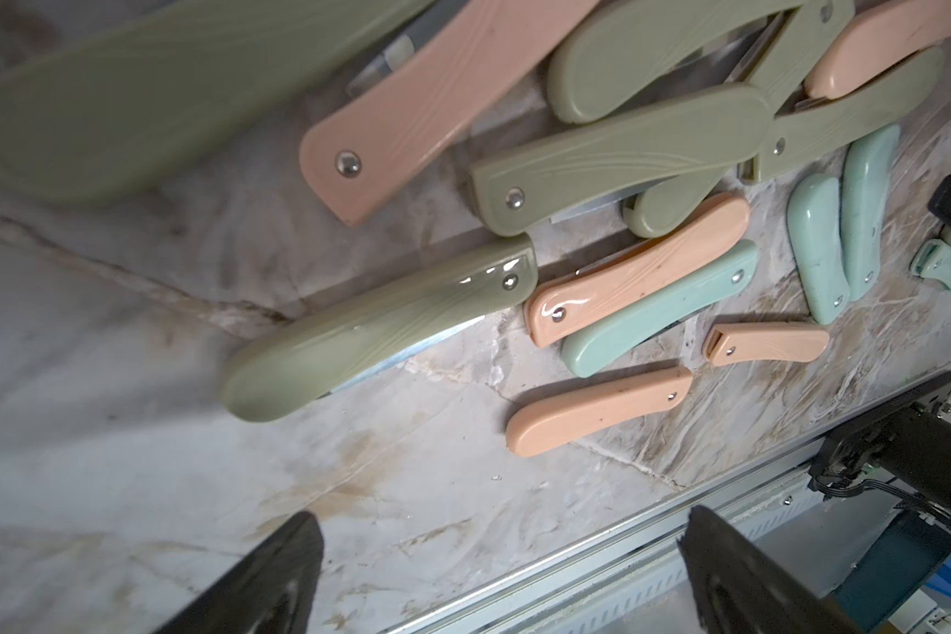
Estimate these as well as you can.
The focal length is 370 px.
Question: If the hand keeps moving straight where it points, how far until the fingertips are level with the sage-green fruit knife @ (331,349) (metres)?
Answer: 0.028 metres

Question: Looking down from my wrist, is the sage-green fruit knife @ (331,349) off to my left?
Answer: yep

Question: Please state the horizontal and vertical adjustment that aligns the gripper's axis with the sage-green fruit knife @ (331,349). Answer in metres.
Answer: left: 0.049 metres; up: 0.033 metres

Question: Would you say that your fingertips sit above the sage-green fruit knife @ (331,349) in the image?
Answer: nope

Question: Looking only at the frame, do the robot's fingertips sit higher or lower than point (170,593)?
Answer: higher

